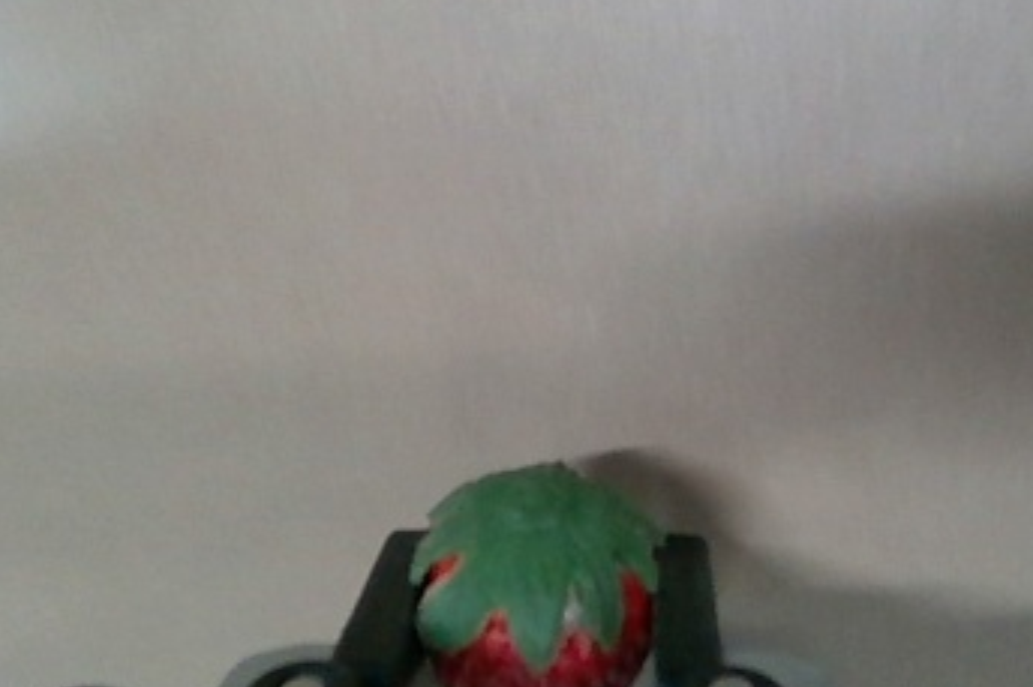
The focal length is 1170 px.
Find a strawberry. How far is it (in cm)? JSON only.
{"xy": [533, 568], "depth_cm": 13.5}
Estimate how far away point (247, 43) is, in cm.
18.1
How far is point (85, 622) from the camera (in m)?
0.211
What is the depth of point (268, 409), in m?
0.188
